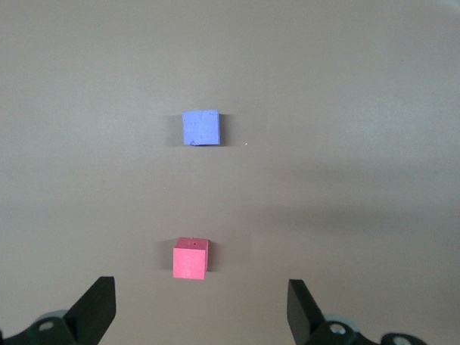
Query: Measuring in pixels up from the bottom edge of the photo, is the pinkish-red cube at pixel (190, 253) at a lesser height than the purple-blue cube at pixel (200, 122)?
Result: yes
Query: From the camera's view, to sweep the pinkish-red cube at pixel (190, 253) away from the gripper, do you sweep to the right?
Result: no
